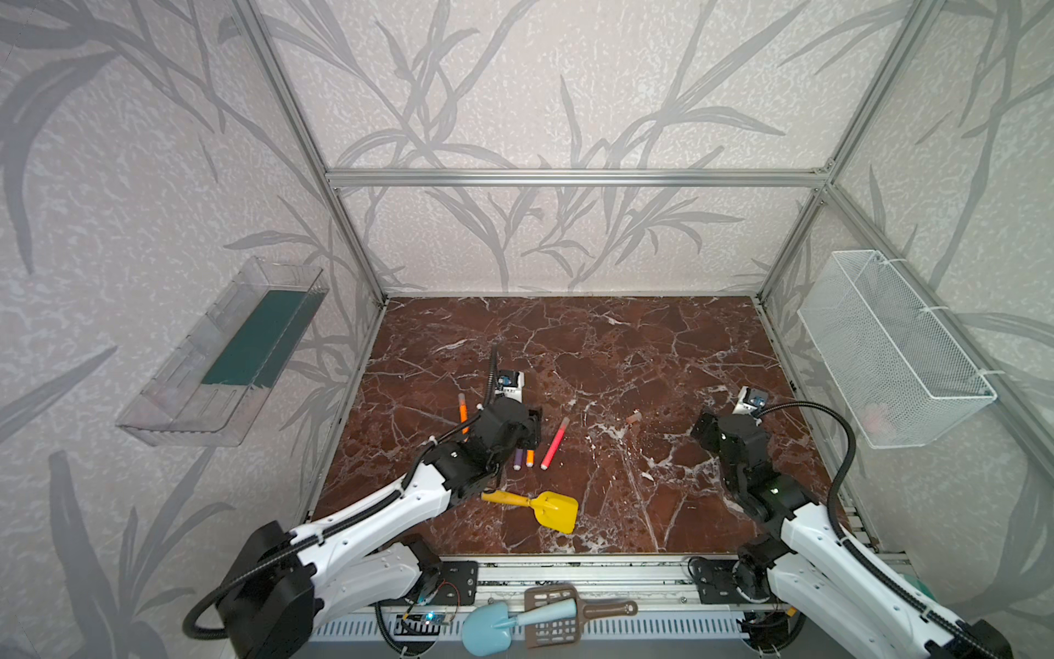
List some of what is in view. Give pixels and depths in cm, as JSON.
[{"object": "small circuit board", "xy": [427, 617], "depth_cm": 72.0}, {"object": "white wire mesh basket", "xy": [907, 377], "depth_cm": 63.4}, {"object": "brown toy sieve scoop", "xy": [568, 631], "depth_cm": 71.1}]
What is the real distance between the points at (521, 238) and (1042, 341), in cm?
100.2
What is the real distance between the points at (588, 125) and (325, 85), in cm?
55.0
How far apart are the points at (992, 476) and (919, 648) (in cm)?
38.6
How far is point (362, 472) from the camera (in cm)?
89.4
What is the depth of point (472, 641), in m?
0.70
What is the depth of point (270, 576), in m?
0.45
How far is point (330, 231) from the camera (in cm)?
102.9
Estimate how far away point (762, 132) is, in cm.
91.1
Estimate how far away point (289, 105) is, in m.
0.82
